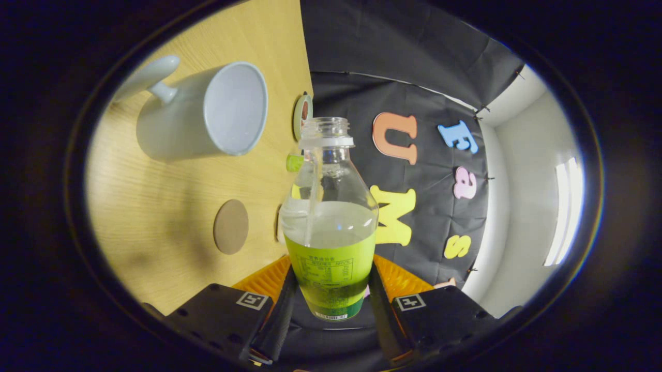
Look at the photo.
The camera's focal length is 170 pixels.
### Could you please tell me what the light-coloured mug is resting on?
The pale wooden surface.

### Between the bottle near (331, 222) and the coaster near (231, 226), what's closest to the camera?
the bottle

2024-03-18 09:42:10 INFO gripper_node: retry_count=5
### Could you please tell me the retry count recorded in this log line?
The recorded retry count is 5.

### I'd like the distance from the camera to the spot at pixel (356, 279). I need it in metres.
0.098 m

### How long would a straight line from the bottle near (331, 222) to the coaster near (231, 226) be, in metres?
0.276 m

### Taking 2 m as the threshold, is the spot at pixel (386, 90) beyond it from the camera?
nope

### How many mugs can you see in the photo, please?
There is one mug.

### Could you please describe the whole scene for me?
A gripper is holding a clear plastic bottle with a green label in front of the camera. Behind it are a pale wooden surface with a light-coloured mug and a round brown disc, and a dark sheet with colourful letters on it. A pale wall and a bright light are visible on the right.

